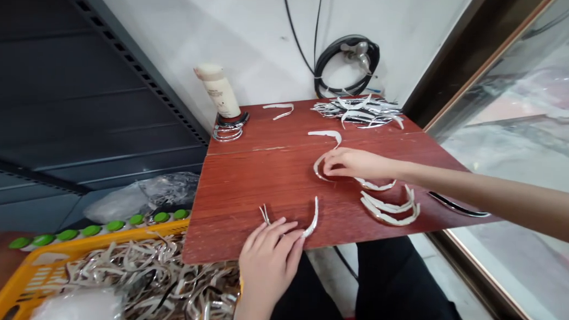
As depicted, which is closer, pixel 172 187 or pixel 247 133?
pixel 247 133

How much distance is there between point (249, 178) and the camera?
38.3cm

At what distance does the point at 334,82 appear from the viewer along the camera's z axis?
575mm

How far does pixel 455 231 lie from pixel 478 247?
11.2 cm

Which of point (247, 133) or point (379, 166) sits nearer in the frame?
point (379, 166)

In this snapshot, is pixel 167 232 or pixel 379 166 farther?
pixel 167 232

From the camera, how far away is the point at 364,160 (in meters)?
0.279

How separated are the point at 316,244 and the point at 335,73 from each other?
633 millimetres

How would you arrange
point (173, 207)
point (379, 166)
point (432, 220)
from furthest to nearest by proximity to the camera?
1. point (173, 207)
2. point (432, 220)
3. point (379, 166)

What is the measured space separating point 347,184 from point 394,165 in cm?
12.0

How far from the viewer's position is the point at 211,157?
1.436ft

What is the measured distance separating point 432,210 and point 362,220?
13.5 centimetres

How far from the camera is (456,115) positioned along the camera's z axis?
0.581 meters

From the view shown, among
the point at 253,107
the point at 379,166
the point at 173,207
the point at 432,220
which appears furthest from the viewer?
the point at 173,207

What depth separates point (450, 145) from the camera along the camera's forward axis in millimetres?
1075

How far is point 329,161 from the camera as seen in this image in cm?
34.2

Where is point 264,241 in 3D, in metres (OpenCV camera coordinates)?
(-0.030, 0.163, 0.261)

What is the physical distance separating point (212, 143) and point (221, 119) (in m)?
0.132

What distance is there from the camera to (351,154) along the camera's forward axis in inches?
11.77

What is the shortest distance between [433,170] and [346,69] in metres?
0.512

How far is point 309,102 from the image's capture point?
23.53 inches

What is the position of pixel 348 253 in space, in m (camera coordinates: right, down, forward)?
(0.269, 0.524, 0.716)

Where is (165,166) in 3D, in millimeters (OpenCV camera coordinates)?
(-550, 37, 826)
